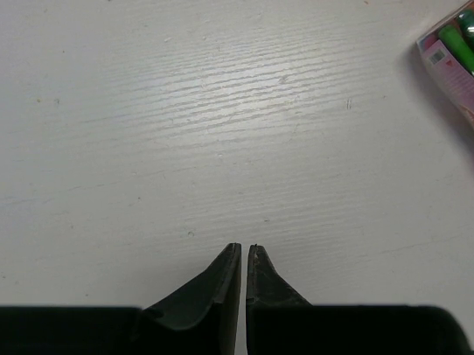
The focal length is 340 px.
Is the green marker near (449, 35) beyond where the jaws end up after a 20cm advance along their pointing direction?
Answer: No
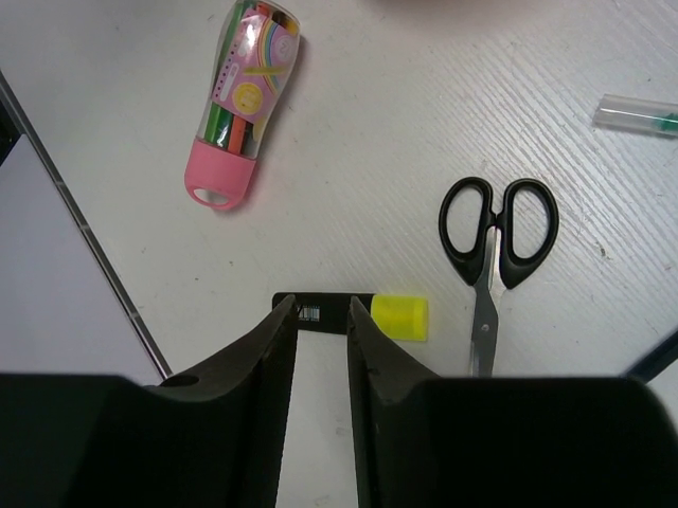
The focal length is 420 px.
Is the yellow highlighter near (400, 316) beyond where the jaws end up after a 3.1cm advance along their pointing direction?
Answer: Yes
